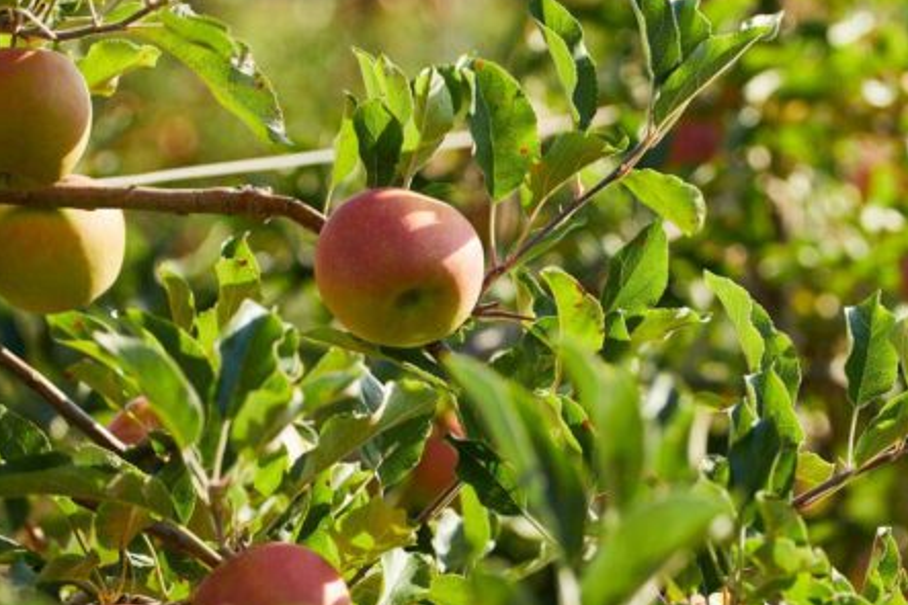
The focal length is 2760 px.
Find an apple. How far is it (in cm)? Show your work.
Position in the image: (398, 267)
Edge pixels: (318, 243), (480, 294)
Apparent size = sqrt((480 - 318)**2 + (294 - 243)**2) = 170 px
Real size ~ 7.3 cm
Distance = focal length * real size / apparent size = 2760 * 7.3 / 170 = 118.5 cm
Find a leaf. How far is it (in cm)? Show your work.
Position in the image: (220, 66)
Edge pixels: (169, 9), (290, 142)
Apparent size = sqrt((290 - 169)**2 + (142 - 9)**2) = 180 px
Real size ~ 8.2 cm
Distance = focal length * real size / apparent size = 2760 * 8.2 / 180 = 125.7 cm
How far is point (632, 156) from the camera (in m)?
1.259
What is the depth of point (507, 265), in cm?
122.9
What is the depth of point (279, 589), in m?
1.077
